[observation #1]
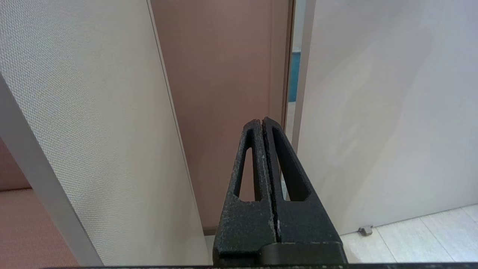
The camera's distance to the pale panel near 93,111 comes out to 23 cm.
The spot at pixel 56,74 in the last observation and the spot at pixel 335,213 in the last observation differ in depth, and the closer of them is the spot at pixel 56,74 in the last observation.
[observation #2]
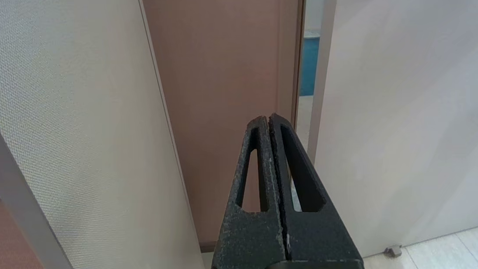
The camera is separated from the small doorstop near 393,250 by 90 cm.
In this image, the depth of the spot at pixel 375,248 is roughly 91 cm.
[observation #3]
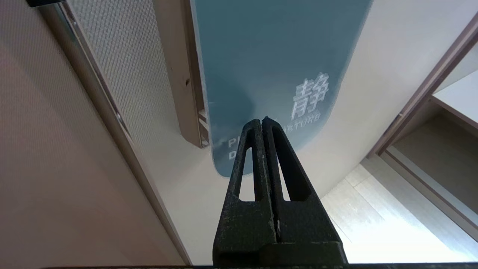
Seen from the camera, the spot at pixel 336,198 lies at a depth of 111 cm.
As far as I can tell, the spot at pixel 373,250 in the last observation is 100 cm from the camera.
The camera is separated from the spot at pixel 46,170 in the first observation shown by 17 cm.
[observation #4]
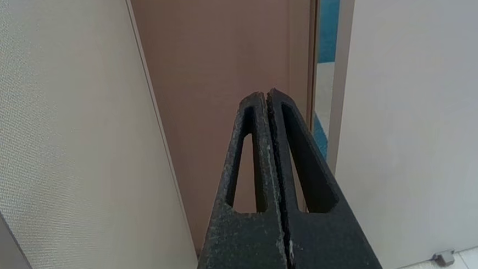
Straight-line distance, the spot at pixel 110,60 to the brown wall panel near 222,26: 30 cm.
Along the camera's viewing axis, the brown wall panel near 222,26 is 65 cm out.
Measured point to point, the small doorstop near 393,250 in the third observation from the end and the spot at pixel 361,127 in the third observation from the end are 52 cm apart.
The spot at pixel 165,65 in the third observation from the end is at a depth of 64 cm.
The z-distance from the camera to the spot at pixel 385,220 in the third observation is 107 cm.
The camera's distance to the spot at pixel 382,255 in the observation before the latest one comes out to 99 cm.
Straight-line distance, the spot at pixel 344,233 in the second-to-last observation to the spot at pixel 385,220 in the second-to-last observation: 22 cm.
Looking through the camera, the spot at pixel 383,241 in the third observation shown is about 102 cm away.
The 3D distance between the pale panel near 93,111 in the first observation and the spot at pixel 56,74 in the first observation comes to 5 cm.
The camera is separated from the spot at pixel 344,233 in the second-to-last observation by 102 cm.
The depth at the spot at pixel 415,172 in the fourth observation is 75 cm.
